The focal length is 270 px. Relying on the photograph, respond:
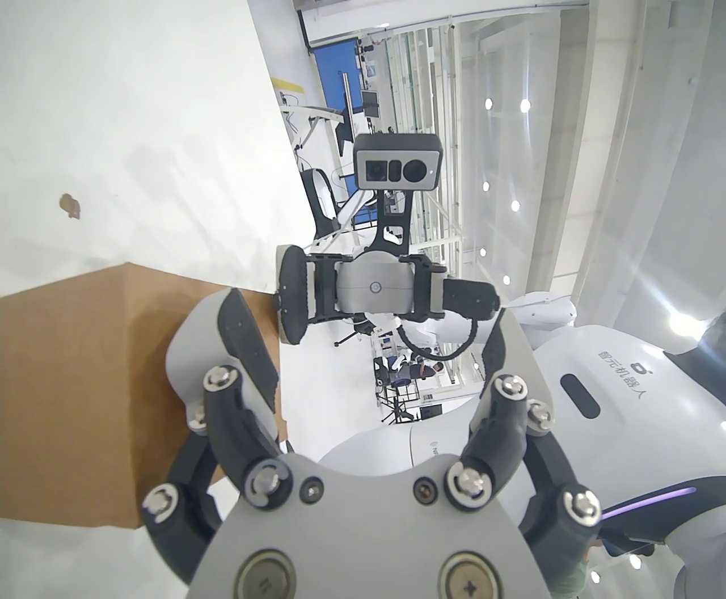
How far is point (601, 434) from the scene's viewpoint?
0.311 m

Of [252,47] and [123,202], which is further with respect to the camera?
[252,47]

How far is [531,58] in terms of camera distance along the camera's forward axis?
408.8 centimetres

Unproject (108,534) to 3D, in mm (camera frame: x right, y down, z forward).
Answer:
(-131, 117, 120)

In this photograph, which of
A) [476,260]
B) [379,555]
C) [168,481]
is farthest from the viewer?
[476,260]

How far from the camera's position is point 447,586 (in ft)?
0.147

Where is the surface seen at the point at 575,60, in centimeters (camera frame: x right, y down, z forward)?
(298.9, -350.1, 357.0)

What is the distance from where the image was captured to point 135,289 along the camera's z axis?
8.7 centimetres

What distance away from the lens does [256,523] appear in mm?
54

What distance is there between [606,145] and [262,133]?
5.582 m

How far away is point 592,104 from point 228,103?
5319 millimetres

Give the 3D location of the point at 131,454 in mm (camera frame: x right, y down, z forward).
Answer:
(-72, 46, 76)

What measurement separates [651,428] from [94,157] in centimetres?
56.4

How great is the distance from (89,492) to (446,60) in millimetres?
7124

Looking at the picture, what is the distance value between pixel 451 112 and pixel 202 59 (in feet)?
22.429

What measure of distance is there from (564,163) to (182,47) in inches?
230.98

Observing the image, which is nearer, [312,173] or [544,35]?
[312,173]

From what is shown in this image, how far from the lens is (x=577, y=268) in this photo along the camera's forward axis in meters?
5.516

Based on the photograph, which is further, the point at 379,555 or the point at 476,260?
the point at 476,260

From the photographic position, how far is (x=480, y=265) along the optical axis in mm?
6969

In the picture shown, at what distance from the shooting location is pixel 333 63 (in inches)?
165.92

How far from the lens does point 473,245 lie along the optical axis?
22.565ft

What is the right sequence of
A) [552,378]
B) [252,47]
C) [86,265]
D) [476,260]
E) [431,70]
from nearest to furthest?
[86,265] < [552,378] < [252,47] < [431,70] < [476,260]
